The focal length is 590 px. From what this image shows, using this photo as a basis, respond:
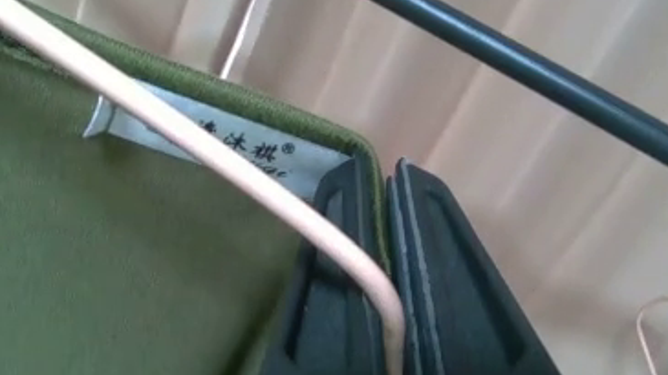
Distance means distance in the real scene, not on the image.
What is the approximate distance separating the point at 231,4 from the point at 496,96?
0.31 m

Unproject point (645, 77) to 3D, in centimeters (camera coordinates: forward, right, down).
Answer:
(58.7, 30.5, -10.8)

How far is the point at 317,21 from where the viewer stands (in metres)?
0.65

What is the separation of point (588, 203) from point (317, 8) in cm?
36.0

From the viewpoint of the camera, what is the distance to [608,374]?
28.45 inches

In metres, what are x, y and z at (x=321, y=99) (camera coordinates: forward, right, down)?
(0.688, -0.014, -0.100)

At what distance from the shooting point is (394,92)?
0.66m

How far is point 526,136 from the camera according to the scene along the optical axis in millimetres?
641

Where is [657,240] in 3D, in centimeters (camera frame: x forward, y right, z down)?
(64.2, 35.0, 5.7)

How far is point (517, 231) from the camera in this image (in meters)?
0.68

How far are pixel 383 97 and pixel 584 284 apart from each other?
316 millimetres

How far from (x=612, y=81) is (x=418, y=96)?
0.19 metres

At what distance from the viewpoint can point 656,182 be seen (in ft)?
2.02

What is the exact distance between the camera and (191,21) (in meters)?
0.71

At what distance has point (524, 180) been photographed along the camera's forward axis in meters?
0.66

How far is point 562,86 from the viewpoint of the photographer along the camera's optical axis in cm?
36.4

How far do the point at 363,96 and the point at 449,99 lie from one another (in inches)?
3.73
